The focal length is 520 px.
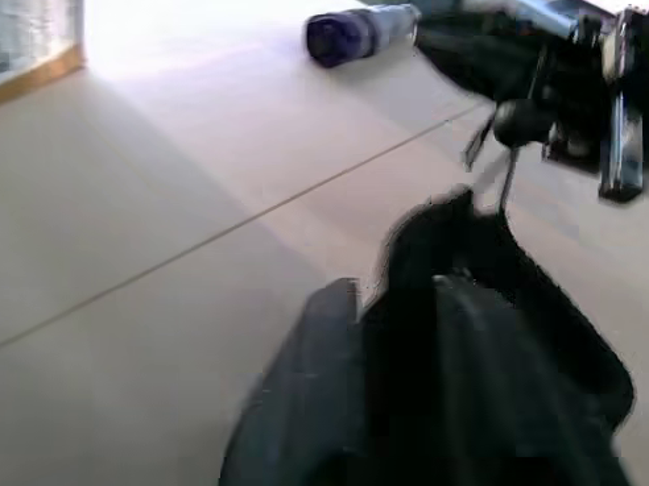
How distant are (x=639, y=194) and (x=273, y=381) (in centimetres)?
14.6

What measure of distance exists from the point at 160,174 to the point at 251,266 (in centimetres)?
8.7

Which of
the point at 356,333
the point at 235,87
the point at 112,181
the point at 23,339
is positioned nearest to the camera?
the point at 356,333

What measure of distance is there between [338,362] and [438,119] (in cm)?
45.5

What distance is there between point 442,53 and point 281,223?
0.14m

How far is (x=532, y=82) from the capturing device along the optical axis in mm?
210

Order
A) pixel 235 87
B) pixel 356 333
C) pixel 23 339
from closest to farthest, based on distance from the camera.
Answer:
pixel 356 333, pixel 23 339, pixel 235 87

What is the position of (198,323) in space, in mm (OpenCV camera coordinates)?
(-58, 37, 241)

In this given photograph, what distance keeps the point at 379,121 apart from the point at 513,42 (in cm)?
24.5

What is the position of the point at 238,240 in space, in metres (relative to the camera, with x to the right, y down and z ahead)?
(-0.048, -0.001, 0.293)

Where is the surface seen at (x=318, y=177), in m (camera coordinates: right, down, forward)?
(-0.004, -0.045, 0.363)

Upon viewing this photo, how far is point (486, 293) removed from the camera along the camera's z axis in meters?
0.08

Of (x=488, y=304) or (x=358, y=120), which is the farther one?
(x=358, y=120)

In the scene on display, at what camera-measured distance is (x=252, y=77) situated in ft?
1.48

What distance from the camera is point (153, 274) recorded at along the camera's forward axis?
0.26m

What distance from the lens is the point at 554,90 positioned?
0.661 ft

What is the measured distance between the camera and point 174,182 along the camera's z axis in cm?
31.5

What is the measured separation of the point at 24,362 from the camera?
202 millimetres

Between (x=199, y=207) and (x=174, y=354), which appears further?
(x=199, y=207)

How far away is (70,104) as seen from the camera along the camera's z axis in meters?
0.34

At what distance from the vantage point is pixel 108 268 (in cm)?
25.1

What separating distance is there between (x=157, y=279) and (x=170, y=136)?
0.13 meters

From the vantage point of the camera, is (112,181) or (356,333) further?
(112,181)
